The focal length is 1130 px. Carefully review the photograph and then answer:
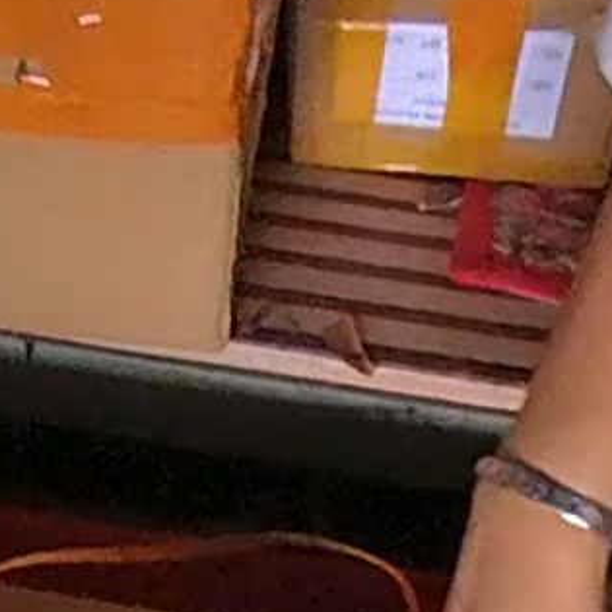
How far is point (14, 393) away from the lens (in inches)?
32.73

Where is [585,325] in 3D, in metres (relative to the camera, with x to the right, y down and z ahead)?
(0.105, 0.007, 0.438)

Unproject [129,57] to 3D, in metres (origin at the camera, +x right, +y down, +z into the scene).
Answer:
(-0.092, -0.130, 0.581)

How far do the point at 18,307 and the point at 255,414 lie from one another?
0.682ft

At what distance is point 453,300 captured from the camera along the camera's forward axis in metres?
0.807

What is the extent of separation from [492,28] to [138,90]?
0.318 meters

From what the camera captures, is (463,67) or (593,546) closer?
(593,546)

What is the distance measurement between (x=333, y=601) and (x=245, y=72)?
0.946ft

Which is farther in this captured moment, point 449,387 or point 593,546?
point 449,387

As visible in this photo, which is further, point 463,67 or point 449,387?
point 463,67

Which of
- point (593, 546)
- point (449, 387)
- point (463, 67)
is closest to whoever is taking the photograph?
point (593, 546)

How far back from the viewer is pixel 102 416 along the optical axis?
843mm

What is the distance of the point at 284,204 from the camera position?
872 mm

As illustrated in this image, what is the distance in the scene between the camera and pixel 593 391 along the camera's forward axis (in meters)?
0.420

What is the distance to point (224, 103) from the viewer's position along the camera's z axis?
0.610 metres

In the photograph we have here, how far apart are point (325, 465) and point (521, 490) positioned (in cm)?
44.4

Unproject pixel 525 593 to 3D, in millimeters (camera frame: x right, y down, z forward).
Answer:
(77, 102, 411)

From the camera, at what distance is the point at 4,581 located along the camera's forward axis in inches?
23.53

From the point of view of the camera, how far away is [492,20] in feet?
2.645

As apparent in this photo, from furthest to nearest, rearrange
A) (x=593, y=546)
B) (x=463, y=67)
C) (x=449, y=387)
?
1. (x=463, y=67)
2. (x=449, y=387)
3. (x=593, y=546)

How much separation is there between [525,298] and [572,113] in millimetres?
156

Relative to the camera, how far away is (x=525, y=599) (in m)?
0.410

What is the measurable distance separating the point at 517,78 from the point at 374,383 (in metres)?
0.259
